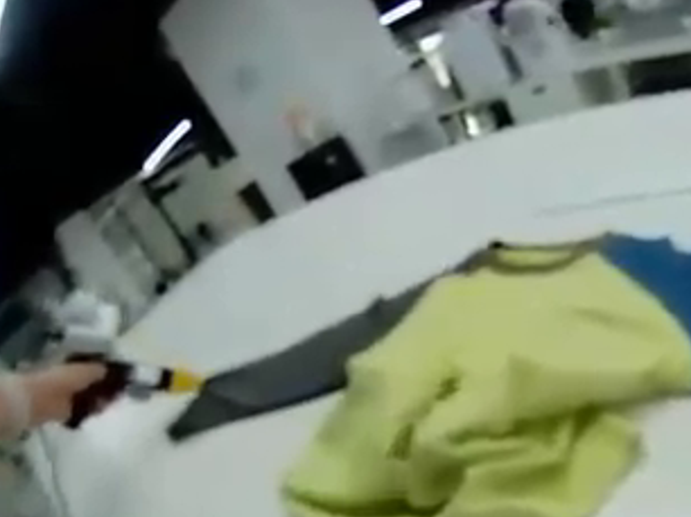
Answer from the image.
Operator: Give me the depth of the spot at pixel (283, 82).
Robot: approximately 3.01 m
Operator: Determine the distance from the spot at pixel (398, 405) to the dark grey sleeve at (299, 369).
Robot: approximately 0.25 m
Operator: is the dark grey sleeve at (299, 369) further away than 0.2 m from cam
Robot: yep
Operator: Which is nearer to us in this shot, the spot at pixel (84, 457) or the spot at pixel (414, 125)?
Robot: the spot at pixel (84, 457)
